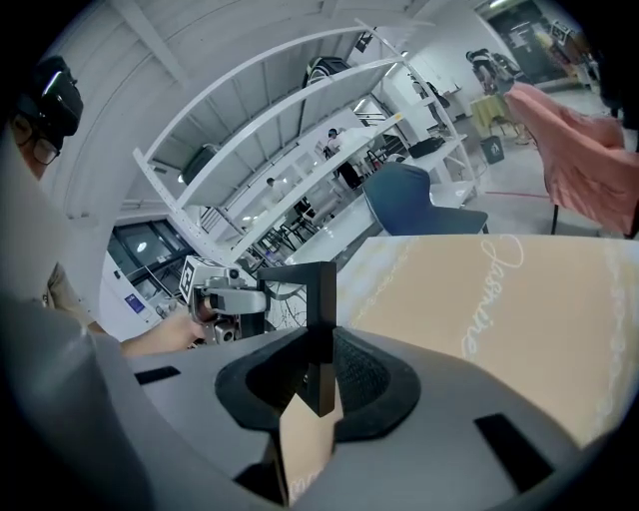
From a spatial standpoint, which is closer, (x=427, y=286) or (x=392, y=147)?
(x=427, y=286)

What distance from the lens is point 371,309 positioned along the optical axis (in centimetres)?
24.2

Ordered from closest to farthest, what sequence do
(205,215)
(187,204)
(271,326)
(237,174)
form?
1. (271,326)
2. (187,204)
3. (237,174)
4. (205,215)

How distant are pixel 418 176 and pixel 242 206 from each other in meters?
7.038

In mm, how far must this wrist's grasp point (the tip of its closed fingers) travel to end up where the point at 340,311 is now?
203

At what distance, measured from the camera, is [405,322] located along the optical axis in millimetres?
184

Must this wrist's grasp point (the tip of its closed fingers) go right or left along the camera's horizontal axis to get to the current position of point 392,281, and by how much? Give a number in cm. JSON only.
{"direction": "right", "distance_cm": 13.4}

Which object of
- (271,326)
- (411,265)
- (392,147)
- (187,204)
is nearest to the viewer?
(271,326)

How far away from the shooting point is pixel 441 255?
0.685ft

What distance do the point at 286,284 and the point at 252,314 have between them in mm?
89

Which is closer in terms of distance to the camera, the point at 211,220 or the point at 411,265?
the point at 411,265

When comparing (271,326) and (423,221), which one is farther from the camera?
(423,221)

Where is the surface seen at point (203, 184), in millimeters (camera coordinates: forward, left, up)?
(649, 641, 379)

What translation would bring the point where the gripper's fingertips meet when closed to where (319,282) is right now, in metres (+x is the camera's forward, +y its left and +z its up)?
(0.009, -0.006, 0.030)

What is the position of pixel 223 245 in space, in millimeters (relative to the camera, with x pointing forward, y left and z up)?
(6452, 4698, 428)

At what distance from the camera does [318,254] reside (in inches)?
41.41

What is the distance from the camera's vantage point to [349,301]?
294 mm

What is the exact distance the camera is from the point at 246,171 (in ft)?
3.404

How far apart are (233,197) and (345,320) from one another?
1.384 meters

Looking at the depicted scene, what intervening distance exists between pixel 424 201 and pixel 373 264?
0.798 metres

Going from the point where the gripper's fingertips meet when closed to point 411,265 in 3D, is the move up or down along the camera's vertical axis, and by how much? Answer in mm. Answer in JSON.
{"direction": "up", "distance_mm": 32}

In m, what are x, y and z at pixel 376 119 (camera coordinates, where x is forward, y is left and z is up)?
(3.795, -1.831, 4.443)

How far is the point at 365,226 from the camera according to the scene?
885 millimetres

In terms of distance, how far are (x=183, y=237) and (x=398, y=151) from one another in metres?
8.334

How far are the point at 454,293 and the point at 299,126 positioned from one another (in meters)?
1.431

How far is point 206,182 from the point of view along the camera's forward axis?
66.3 cm

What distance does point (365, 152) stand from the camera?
3.140 metres
